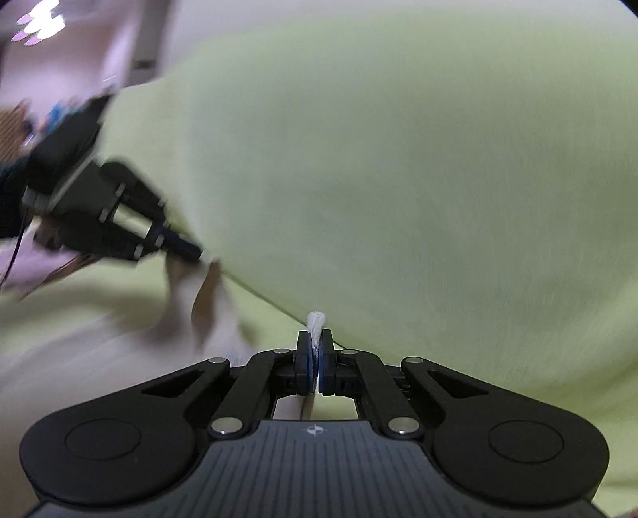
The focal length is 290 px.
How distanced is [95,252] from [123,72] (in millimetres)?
2723

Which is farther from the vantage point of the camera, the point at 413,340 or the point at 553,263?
the point at 413,340

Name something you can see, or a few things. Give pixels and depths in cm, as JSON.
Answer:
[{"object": "garment", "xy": [79, 350], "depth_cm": 24.7}]

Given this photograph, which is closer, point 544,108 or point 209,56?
point 544,108

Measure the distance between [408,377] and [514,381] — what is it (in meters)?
0.247

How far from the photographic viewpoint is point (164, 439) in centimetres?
4.6

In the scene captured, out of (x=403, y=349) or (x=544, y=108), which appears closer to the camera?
(x=544, y=108)

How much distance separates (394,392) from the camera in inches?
2.75

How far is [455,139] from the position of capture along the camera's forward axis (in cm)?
21.6

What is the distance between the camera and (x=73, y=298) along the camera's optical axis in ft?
1.077

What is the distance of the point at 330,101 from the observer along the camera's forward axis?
0.931ft

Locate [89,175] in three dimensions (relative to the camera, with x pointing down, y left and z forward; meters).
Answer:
(-0.084, 0.210, 0.207)

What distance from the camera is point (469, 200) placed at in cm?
22.3

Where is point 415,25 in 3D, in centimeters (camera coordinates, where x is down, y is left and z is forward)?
(-23.4, -9.8, 20.5)

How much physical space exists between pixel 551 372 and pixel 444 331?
126 mm

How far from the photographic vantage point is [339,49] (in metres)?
0.262

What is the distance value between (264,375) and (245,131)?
38.0 centimetres

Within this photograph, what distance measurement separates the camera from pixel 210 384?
0.239ft
